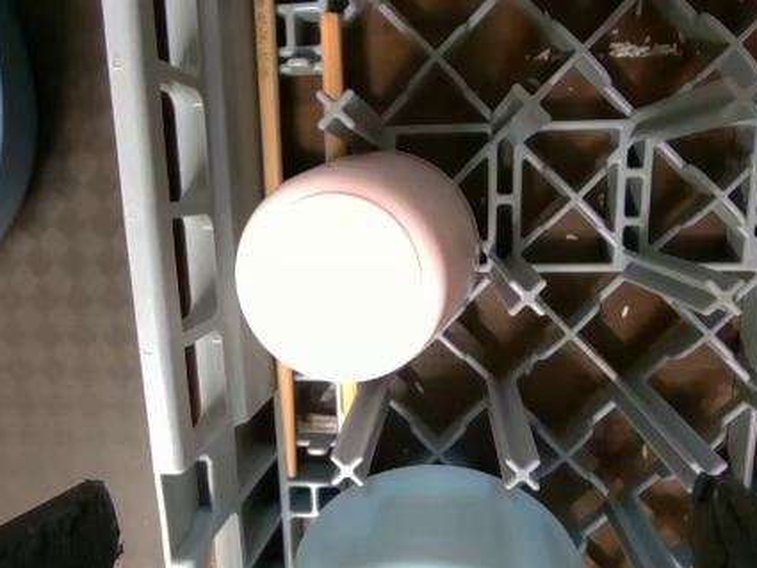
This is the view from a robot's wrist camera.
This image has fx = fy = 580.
Query: to get to the pink cup, which way does the gripper go and how far on each axis
Give it in metres.
Result: 0.010m left, then 0.022m up, then 0.067m forward
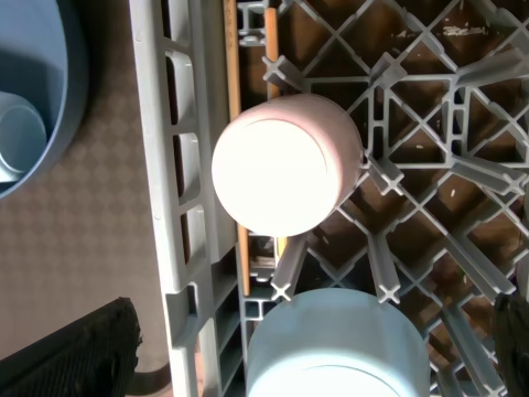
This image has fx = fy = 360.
Query: to get to the light-blue bowl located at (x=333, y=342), which way does the gripper go and how far on each axis
Give it in metres.
Result: 0.013m right, then 0.076m down, then 0.067m forward
